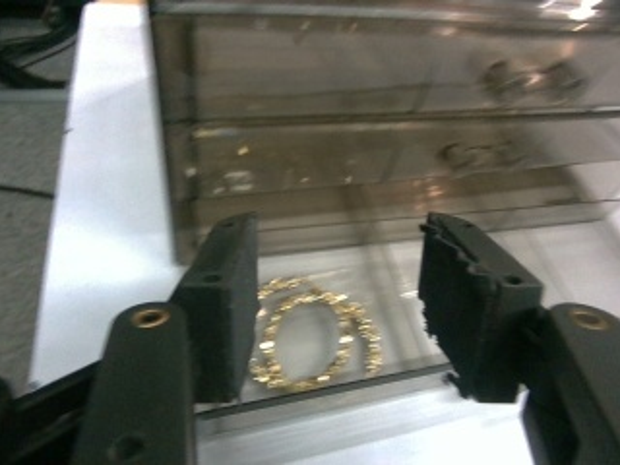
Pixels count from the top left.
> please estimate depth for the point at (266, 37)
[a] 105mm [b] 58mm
a
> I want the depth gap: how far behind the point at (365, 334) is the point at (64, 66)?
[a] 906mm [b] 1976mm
a
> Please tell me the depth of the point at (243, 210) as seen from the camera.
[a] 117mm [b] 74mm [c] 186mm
c
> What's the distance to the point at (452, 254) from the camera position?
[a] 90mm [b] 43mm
a
